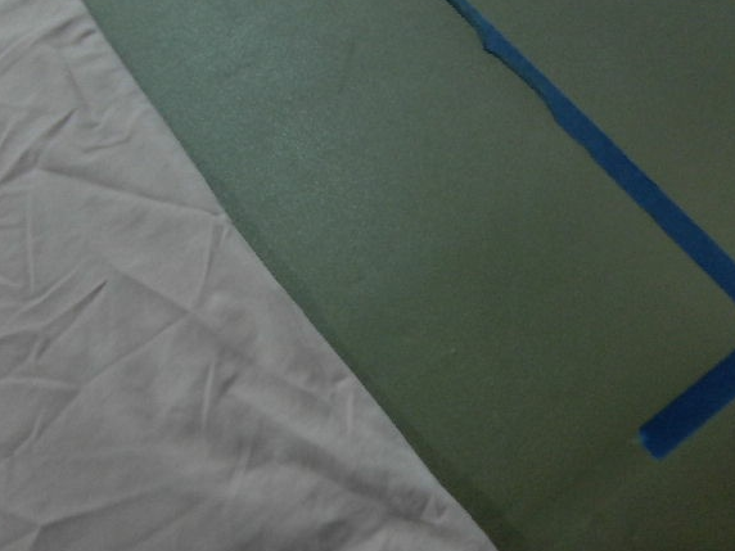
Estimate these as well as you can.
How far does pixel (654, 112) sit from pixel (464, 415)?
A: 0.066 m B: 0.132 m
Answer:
B: 0.132 m
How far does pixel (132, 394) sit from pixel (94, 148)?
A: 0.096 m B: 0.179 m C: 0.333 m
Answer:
A: 0.096 m
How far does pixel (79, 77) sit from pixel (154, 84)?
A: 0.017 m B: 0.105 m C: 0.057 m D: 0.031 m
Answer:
D: 0.031 m
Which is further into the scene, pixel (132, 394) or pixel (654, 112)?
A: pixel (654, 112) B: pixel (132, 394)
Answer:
A: pixel (654, 112)
